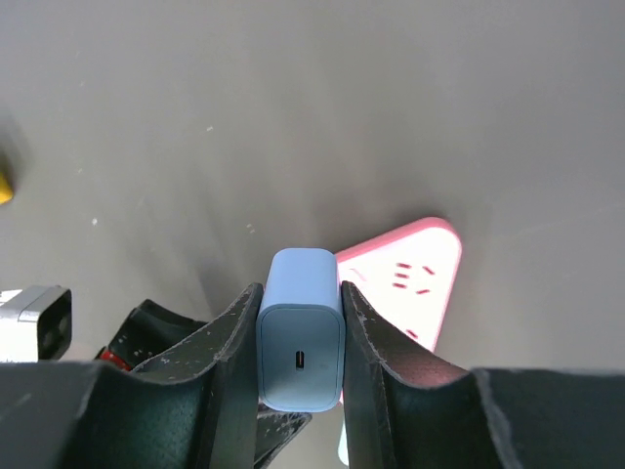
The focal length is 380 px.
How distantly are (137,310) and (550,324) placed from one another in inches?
11.19

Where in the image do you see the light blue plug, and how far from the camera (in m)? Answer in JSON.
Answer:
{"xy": [299, 357], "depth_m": 0.111}

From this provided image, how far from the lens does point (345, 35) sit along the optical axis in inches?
9.93

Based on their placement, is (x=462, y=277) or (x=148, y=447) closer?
(x=148, y=447)

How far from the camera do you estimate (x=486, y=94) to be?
0.741 feet

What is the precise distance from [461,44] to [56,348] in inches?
12.03

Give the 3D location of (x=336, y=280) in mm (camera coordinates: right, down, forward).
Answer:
(8, 14, 128)

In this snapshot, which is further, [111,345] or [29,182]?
[29,182]

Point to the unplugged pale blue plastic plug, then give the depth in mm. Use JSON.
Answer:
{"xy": [301, 331], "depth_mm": 109}

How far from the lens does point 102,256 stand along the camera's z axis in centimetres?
38.1

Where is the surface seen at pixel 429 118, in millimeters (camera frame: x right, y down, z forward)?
(74, -75, 241)

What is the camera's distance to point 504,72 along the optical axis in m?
0.22

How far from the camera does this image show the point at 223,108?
29.8 centimetres

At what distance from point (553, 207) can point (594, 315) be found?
68 millimetres

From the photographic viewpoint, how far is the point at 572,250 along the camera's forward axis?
22.1 cm

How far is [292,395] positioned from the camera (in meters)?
0.12

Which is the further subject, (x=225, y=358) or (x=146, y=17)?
(x=146, y=17)

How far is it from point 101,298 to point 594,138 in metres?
0.43

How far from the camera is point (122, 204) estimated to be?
0.36 metres
